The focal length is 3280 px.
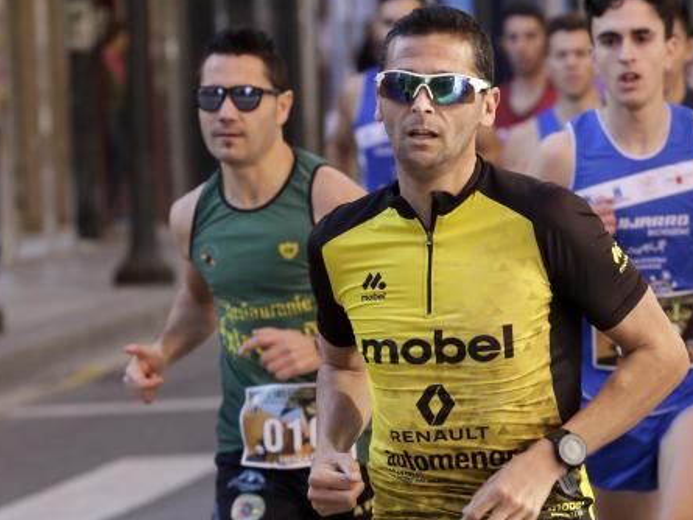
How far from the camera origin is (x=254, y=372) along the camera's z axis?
756 cm

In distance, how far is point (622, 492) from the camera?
813 centimetres

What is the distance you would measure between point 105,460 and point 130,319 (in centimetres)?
688

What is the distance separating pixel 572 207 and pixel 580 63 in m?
5.53

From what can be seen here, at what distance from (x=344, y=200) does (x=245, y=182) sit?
0.24 meters

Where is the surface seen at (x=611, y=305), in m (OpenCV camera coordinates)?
(0.46, 0.08, 5.65)

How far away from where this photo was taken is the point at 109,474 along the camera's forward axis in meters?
15.1

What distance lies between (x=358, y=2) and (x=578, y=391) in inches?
1332

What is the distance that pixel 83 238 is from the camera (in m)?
32.8

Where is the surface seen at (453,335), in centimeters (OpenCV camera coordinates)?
(18, 13, 560)

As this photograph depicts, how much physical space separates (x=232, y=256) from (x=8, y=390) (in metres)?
11.8

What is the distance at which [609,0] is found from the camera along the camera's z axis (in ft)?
27.0

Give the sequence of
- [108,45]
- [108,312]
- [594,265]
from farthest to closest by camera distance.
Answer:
1. [108,45]
2. [108,312]
3. [594,265]

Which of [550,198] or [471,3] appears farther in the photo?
[471,3]

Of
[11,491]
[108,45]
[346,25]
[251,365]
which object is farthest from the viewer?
[346,25]

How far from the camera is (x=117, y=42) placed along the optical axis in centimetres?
3331

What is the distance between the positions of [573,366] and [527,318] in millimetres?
182

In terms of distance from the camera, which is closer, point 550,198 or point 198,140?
point 550,198

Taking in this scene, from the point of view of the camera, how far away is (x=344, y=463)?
18.7ft

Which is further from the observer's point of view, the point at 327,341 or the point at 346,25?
the point at 346,25

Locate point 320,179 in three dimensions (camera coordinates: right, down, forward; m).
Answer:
(-0.06, -0.19, 7.72)

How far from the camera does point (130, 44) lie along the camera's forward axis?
26255 mm

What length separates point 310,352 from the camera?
745 cm
